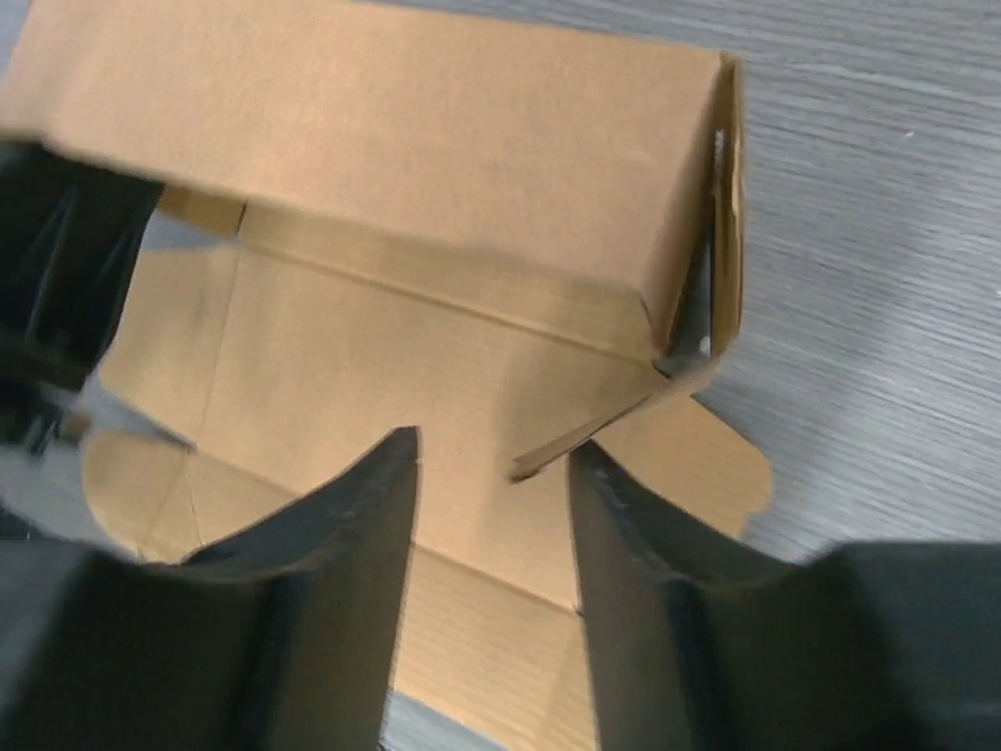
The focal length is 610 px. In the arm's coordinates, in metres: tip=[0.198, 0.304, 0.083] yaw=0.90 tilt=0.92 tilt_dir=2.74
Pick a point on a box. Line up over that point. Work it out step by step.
Box: at (463, 210)
Going straight down, the gripper lands at: (556, 427)
Offset right in the image ≈ 0.006 m, ignoring height (the point only appears left of the landing spot because of the viewpoint)
Offset up in the image ≈ 0.048 m
Image right, in the arm's axes = (cos(yaw), sin(yaw)) = (cos(0.90), sin(0.90)) = (0.622, 0.783)
Image up, in the arm's axes = (-sin(yaw), cos(yaw)) = (-0.783, 0.622)
Move = offset right × image right + offset up × image up = 0.006 × (0.622, 0.783) + 0.048 × (-0.783, 0.622) = (-0.034, 0.035) m
New position = tip + move = (0.198, 0.304) + (-0.034, 0.035) = (0.164, 0.339) m
Length of the move = √((-0.034)² + 0.035²) = 0.049 m
Already lined up (within 0.02 m)? 0.049 ≥ 0.02, so no
